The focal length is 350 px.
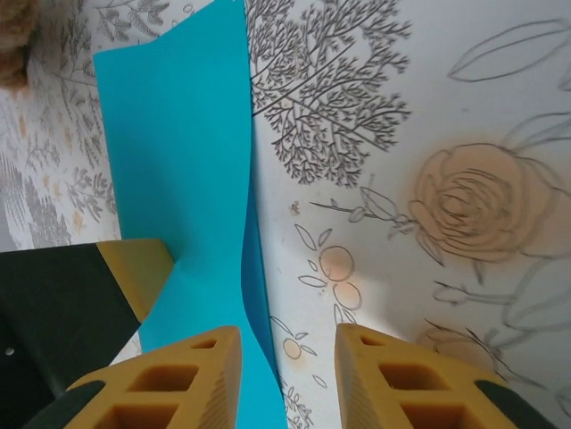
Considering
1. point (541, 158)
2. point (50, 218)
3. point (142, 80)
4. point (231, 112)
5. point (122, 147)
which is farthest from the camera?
point (50, 218)

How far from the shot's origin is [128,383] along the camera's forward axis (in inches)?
2.52

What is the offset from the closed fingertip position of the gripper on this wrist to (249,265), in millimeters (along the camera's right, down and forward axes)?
(-15, -15, 40)

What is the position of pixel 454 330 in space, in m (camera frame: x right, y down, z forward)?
(0.041, 0.028, 0.085)

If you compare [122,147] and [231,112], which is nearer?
[231,112]

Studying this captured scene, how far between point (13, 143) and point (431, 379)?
1.486 ft

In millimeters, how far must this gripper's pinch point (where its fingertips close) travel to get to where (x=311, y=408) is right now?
50

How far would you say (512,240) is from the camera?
0.07 m

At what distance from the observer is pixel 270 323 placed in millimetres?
132

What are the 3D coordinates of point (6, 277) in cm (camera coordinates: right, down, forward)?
(-9.0, 2.1, 11.2)

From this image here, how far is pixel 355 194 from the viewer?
97mm

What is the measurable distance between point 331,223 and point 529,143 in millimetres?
53

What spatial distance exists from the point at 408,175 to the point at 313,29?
0.05 meters

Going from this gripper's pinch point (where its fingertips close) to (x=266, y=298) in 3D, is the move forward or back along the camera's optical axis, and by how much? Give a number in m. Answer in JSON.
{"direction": "forward", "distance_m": 0.037}

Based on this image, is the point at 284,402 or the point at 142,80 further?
the point at 142,80

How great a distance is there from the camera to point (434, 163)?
0.08 m

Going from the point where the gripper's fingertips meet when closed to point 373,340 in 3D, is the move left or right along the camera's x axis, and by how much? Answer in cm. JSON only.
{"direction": "right", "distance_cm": 2.0}

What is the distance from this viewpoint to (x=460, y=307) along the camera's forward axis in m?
0.08

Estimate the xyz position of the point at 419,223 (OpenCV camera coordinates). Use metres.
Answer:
(0.033, 0.002, 0.086)

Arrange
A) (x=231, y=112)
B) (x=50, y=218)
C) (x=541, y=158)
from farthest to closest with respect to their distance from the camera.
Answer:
1. (x=50, y=218)
2. (x=231, y=112)
3. (x=541, y=158)

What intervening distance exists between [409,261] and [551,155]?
0.04m

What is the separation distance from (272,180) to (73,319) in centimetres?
8.4

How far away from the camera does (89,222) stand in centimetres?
25.3

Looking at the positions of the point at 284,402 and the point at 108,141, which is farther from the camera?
the point at 108,141

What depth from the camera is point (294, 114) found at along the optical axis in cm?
10.6

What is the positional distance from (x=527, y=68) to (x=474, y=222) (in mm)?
32

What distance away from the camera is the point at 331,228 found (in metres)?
0.10
